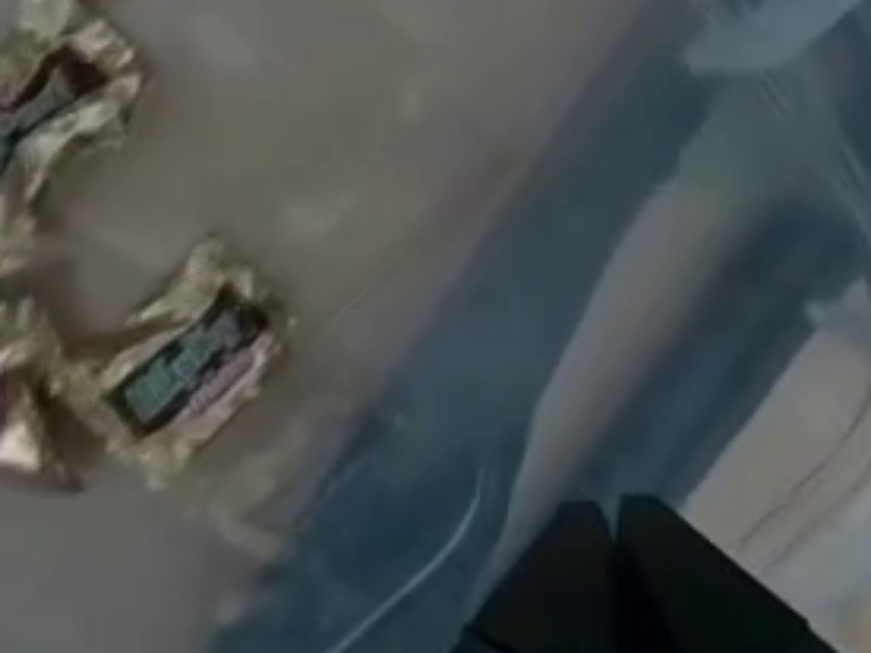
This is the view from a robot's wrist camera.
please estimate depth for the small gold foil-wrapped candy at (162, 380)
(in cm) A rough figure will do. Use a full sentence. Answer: The range from the camera to the small gold foil-wrapped candy at (162, 380) is 24 cm.
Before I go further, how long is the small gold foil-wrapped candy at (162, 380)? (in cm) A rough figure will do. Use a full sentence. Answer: The actual length of the small gold foil-wrapped candy at (162, 380) is close to 5 cm.
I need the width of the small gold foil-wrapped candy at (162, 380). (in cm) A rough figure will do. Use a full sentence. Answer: For the small gold foil-wrapped candy at (162, 380), the width is 3 cm.
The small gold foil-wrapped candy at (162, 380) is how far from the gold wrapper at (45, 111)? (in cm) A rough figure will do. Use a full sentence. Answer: Going straight from the gold wrapper at (45, 111) to the small gold foil-wrapped candy at (162, 380) covers 6 cm.
